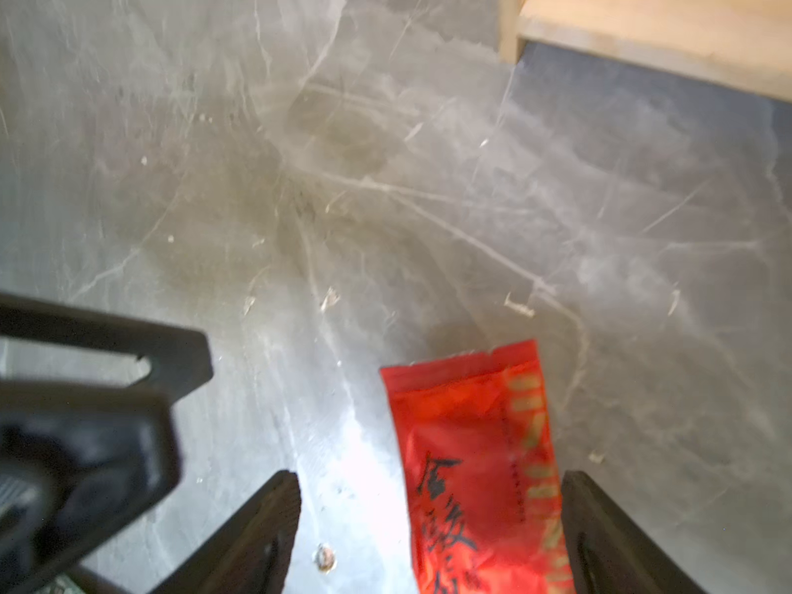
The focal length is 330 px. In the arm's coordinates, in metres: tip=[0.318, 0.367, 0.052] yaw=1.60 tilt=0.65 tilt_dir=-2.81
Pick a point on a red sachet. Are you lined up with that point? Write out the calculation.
Red sachet: at (468, 403)
Spot straight below the gripper: (437, 468)
Offset right in the picture ≈ 0.011 m
Offset up in the picture ≈ 0.020 m
Picture right, in the arm's axes = (cos(yaw), sin(yaw)) = (cos(1.60), sin(1.60)) = (-0.029, 1.000)
Picture up, in the arm's axes = (-sin(yaw), cos(yaw)) = (-1.000, -0.029)
Move = offset right × picture right + offset up × picture up = 0.011 × (-0.029, 1.000) + 0.020 × (-1.000, -0.029) = (-0.020, 0.010) m
New position = tip + move = (0.318, 0.367) + (-0.020, 0.010) = (0.298, 0.377) m
Distance to move = √((-0.020)² + 0.010²) = 0.022 m
Lined up (within 0.02 m)? 0.022 ≥ 0.02, so no
